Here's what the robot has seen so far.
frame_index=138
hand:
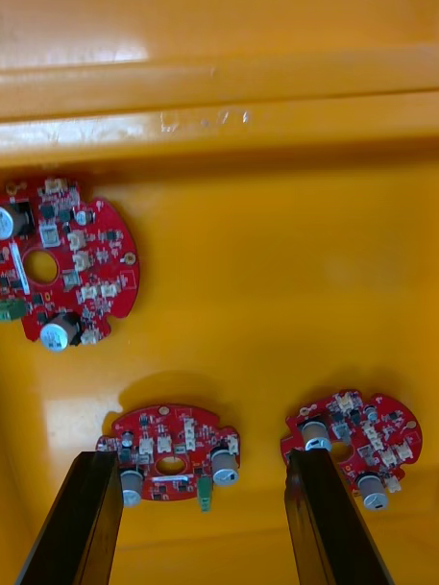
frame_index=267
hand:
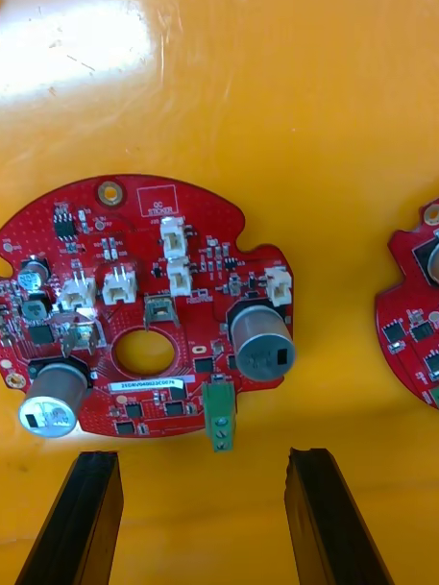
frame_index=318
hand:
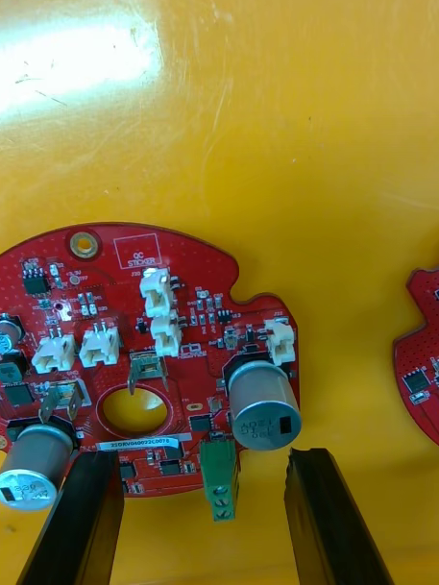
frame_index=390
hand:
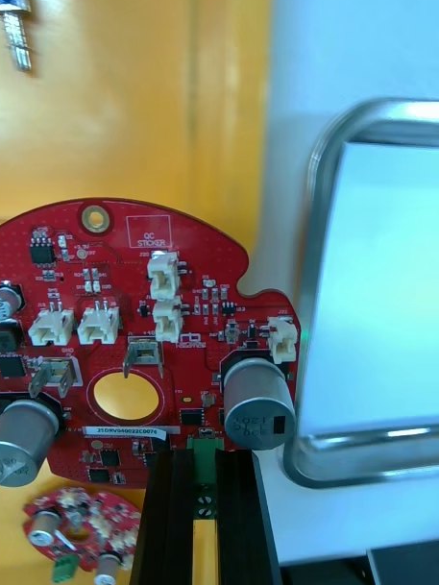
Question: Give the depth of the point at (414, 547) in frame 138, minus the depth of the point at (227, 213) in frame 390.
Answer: 0.059 metres.

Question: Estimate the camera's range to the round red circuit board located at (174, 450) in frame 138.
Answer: About 0.242 metres.

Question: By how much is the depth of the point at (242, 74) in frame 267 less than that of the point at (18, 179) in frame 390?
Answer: 0.096 metres.

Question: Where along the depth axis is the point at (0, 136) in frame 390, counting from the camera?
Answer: About 0.186 metres.

